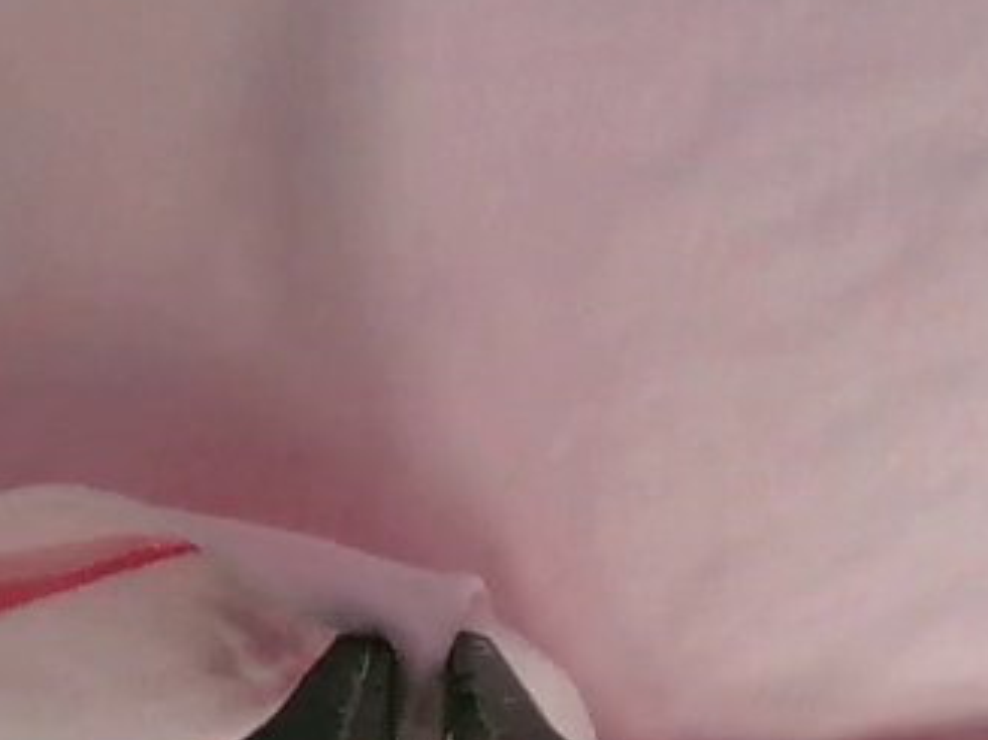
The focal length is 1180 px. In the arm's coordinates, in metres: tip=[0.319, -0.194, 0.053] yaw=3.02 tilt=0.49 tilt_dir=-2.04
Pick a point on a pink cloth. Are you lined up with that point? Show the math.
Pink cloth: pixel (784, 225)
Spot straight below the gripper: (421, 659)
Error right in the picture ≈ 0.061 m
Error up in the picture ≈ 0.047 m
Picture right, in the arm's axes = (cos(yaw), sin(yaw)) = (cos(3.02), sin(3.02)) = (-0.993, 0.121)
Picture up, in the arm's axes = (-sin(yaw), cos(yaw)) = (-0.121, -0.993)
Move = error right × picture right + error up × picture up = 0.061 × (-0.993, 0.121) + 0.047 × (-0.121, -0.993) = (-0.066, -0.039) m
Target = tip + move = (0.319, -0.194) + (-0.066, -0.039) = (0.253, -0.233) m
Length of the move = √((-0.066)² + (-0.039)²) = 0.077 m
Lined up (within 0.02 m)? 0.077 ≥ 0.02, so no
